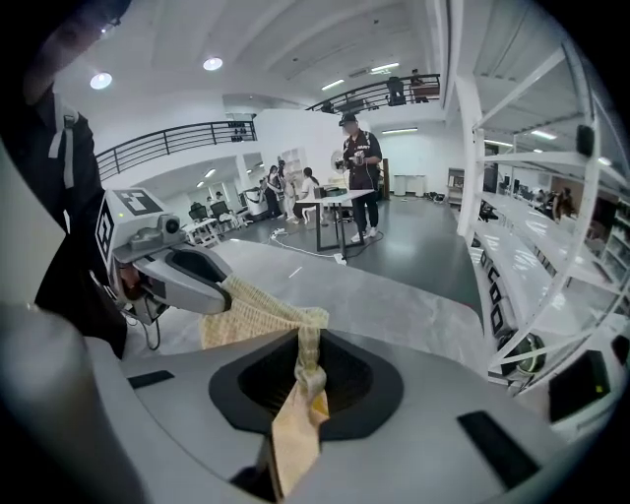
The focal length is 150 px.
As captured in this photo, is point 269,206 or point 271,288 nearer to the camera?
point 271,288

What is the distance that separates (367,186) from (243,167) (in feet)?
15.019

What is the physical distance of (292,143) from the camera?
11.792ft

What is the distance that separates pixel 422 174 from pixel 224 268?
19.437ft

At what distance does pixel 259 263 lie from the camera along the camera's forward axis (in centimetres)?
52.6

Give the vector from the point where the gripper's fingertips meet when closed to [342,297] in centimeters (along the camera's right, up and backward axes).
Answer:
(7.4, -3.7, -20.6)

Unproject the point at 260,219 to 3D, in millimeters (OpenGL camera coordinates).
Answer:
(-1567, 1154, -4388)

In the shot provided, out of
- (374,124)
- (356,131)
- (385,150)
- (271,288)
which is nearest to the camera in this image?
(271,288)

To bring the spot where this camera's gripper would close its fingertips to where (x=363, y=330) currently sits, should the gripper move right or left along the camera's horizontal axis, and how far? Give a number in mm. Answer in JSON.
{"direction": "right", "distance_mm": 99}

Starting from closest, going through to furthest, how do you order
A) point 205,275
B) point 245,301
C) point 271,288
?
point 245,301, point 205,275, point 271,288

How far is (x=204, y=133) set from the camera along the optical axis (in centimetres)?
325.0

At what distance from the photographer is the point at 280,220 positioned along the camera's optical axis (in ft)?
13.060

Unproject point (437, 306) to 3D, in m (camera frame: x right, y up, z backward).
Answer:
(0.246, -0.098, -0.229)

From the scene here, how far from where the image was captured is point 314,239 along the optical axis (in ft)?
8.236

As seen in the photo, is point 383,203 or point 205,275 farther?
point 383,203

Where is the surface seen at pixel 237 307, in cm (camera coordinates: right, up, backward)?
(-6.9, -4.9, -12.9)

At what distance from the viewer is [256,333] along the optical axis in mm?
125

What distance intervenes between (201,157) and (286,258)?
5398 millimetres

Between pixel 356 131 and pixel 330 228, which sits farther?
pixel 330 228

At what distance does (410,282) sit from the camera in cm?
125.9

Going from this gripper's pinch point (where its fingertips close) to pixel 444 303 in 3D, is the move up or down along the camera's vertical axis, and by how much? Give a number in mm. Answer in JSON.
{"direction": "down", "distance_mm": 41}

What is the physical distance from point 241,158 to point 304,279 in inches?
221.96

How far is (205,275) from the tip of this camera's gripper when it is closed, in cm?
13.7

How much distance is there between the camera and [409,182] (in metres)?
4.230

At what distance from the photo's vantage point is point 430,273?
1282mm

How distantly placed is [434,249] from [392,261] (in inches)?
26.19

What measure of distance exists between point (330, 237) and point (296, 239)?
0.615 meters
